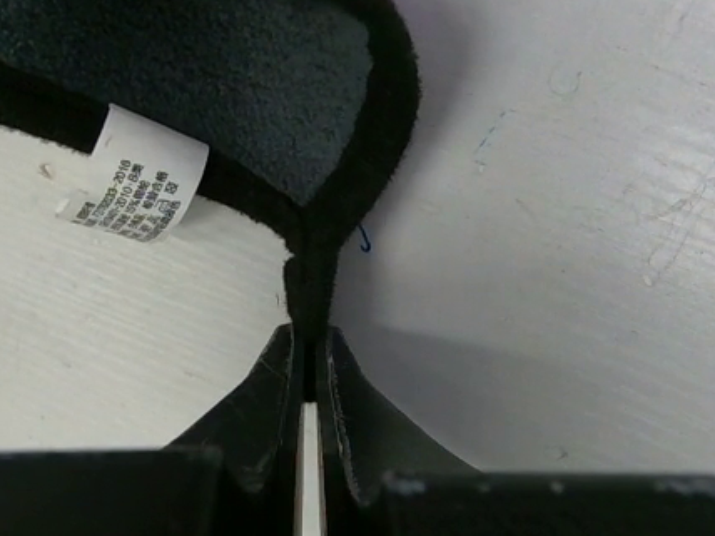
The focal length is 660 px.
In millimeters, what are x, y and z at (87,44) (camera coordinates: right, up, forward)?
(-47, 39, 111)

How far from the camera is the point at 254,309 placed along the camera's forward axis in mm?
155

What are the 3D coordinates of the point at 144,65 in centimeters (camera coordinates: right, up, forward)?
(-3.8, 3.6, 11.5)

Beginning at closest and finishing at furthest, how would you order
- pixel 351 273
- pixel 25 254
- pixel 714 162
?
pixel 714 162 → pixel 351 273 → pixel 25 254

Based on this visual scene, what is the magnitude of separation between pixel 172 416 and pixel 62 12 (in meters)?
0.110

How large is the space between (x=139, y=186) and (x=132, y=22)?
29mm

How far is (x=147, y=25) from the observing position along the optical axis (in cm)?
11.2

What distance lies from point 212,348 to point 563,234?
8.8cm

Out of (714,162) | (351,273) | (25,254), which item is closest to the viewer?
(714,162)

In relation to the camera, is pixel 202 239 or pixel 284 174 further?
pixel 202 239

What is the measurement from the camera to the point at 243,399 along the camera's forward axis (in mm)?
98

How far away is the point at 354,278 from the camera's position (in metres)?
0.144

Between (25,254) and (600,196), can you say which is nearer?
(600,196)

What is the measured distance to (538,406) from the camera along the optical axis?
0.145m

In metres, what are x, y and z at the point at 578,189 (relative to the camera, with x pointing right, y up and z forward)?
(0.041, 0.015, 0.123)

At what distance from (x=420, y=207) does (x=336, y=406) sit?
5.2 cm

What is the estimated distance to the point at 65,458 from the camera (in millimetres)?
33

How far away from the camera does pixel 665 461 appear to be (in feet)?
0.466

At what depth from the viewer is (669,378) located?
0.440 feet

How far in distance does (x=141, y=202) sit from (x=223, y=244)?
30 millimetres

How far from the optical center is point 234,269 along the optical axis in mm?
152

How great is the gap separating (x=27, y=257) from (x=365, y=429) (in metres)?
0.123

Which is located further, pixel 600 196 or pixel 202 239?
pixel 202 239
